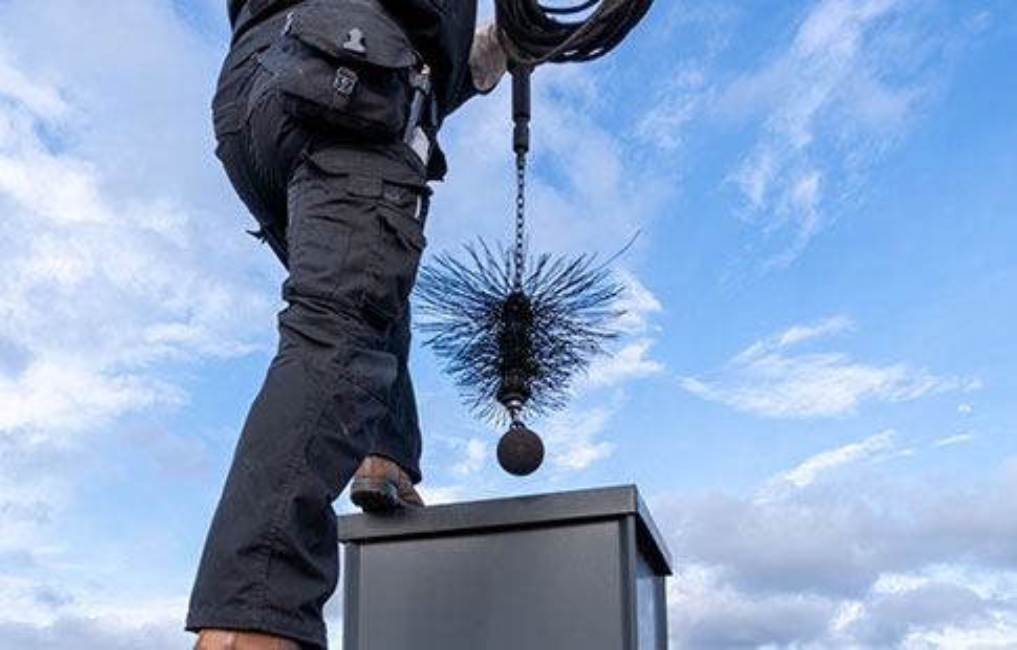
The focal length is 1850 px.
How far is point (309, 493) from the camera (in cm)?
239.6
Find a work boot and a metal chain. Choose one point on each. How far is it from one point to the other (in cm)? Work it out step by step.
Work boot: at (382, 485), depth ≈ 302.3 cm
Metal chain: at (521, 214), depth ≈ 329.6 cm
Difference in the image plane ≈ 51.1 cm
Depth difference = 329.6 − 302.3 = 27.3 cm
Distance = √(difference in the image plane² + depth difference²) = √(51.1² + 27.3²) = 57.9 cm
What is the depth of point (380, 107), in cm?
258.0
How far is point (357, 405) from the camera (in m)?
2.48
